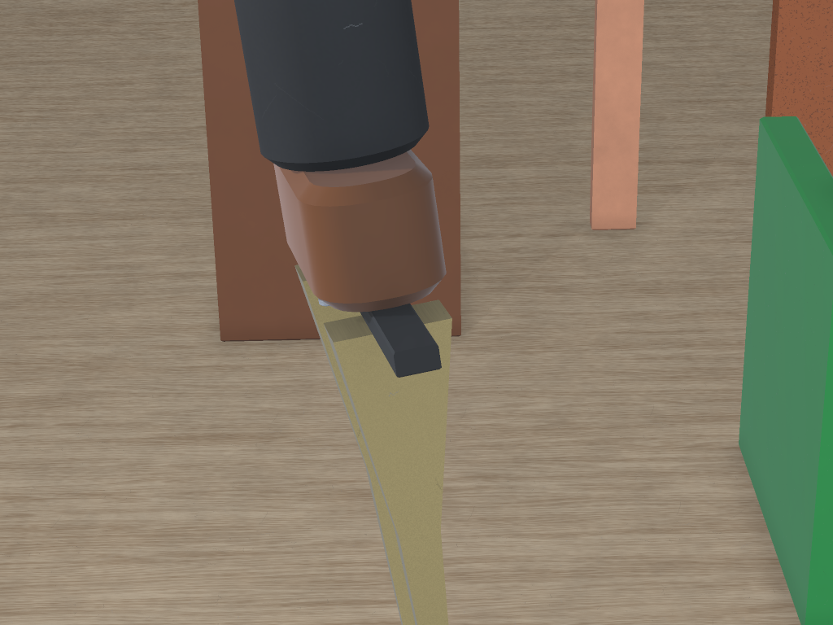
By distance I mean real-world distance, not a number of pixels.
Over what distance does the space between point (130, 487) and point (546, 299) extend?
0.867 m

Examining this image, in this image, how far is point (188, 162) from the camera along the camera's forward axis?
382.6 cm

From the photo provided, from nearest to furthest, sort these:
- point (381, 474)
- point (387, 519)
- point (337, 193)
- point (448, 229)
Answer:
point (337, 193) → point (381, 474) → point (387, 519) → point (448, 229)

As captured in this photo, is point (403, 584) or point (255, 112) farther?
point (403, 584)

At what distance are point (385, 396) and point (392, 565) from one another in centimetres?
8.3

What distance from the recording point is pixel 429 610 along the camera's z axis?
1.571 feet

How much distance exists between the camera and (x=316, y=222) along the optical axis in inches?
17.08

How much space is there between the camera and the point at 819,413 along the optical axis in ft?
7.227

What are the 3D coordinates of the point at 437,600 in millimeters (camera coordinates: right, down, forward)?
(5, 72, 478)

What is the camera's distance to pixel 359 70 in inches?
17.15

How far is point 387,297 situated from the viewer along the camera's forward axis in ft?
1.430

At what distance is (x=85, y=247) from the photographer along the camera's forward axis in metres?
3.440

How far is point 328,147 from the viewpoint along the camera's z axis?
44.1 centimetres

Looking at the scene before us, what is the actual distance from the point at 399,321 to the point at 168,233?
3101 millimetres

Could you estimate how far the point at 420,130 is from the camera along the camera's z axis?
45.2cm

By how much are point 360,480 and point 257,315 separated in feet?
1.585

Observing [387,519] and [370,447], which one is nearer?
[370,447]

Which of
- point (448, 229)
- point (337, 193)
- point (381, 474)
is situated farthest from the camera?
point (448, 229)

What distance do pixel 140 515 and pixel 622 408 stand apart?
74.5cm

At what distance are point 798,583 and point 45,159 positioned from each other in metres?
2.050

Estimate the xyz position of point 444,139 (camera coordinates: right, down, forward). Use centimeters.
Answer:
(4.3, -26.7, 293.5)

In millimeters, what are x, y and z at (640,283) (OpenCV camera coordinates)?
(385, -50, 3260)

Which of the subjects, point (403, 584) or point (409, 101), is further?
point (403, 584)
